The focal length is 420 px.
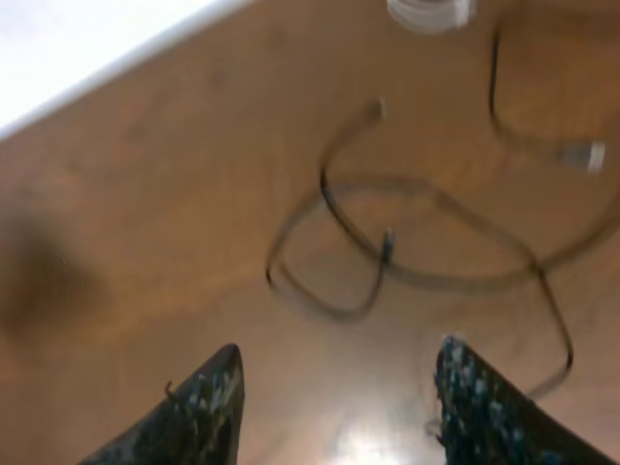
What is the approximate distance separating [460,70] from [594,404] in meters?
0.368

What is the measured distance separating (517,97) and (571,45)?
0.075m

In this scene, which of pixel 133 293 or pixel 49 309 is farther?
pixel 49 309

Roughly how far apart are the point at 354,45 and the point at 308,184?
6.81 inches

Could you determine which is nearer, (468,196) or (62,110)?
(468,196)

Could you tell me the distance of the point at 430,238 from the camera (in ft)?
1.466

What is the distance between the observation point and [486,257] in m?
0.428

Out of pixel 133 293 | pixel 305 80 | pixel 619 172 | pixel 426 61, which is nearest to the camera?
pixel 619 172

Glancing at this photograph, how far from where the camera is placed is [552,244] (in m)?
0.410

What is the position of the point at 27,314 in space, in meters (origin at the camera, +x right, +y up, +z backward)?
(-0.392, -0.115, -0.602)

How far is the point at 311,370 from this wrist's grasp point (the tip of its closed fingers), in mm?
399

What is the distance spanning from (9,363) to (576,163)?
0.761 meters

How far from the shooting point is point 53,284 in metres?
0.593

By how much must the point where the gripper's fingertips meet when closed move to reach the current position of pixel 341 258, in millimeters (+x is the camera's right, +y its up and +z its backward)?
(32, 4, -380)

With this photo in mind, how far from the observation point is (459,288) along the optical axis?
0.434 meters

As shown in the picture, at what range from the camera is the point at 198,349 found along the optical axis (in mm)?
519

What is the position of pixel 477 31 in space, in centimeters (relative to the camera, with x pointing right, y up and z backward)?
(18.5, 22.2, -45.0)

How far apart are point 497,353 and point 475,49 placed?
0.326m

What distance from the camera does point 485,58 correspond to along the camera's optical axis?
445 mm

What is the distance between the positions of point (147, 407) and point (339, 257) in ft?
1.011

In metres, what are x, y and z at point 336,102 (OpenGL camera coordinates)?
(0.032, 0.153, -0.492)

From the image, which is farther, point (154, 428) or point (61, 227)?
point (61, 227)

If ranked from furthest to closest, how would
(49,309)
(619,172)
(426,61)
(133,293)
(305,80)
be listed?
(49,309), (133,293), (305,80), (426,61), (619,172)

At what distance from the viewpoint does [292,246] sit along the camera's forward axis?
0.493m

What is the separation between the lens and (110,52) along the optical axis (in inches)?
22.87

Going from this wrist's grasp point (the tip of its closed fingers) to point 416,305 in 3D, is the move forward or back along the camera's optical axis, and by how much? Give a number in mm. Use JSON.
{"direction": "forward", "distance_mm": 351}

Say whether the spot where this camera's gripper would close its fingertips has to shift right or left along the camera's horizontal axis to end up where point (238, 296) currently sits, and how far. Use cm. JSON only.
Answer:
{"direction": "left", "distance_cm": 9.0}
